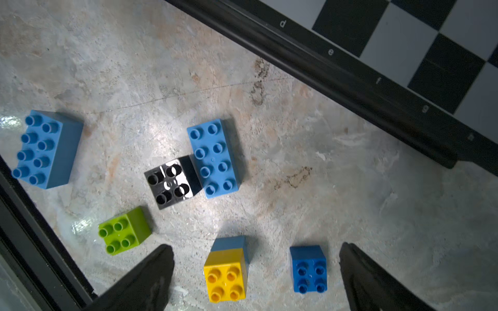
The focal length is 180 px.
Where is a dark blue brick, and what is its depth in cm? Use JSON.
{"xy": [309, 269], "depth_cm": 16.7}
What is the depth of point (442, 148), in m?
0.164
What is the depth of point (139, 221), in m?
0.177
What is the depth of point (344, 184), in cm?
17.5
